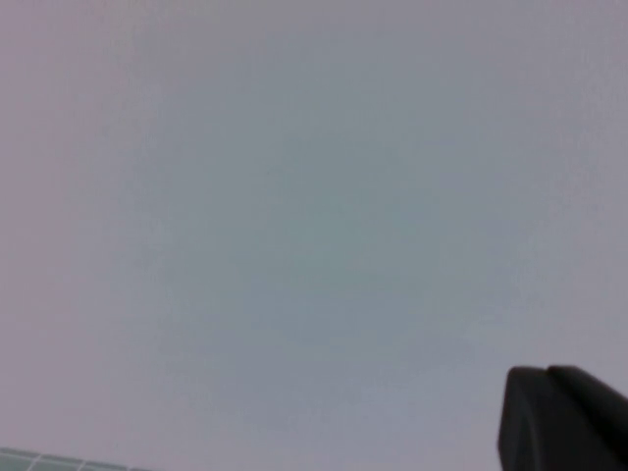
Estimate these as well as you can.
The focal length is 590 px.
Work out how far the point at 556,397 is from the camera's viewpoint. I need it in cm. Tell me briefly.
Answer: 9.7 centimetres or so.
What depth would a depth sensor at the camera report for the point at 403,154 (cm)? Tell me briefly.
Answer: The camera is 43.2 centimetres from the point at 403,154.
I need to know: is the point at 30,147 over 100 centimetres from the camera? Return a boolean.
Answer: false
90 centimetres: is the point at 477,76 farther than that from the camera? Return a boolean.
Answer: false
